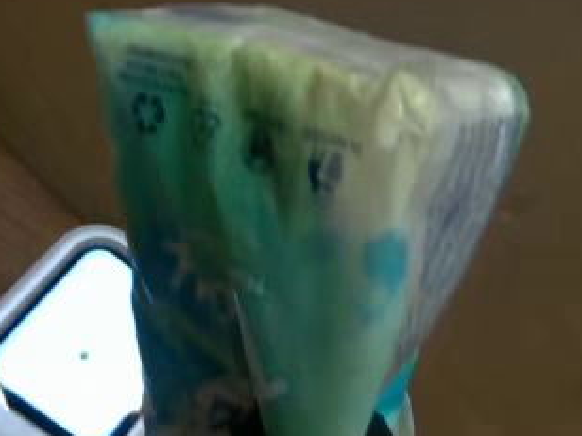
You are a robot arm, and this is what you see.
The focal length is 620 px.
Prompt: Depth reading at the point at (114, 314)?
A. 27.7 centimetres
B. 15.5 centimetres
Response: A.

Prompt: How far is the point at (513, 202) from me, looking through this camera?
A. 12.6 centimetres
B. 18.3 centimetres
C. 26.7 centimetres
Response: C.

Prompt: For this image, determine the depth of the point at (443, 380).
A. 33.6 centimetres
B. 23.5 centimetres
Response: A.

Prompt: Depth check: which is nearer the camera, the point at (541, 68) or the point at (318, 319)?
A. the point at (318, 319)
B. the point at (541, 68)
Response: A.

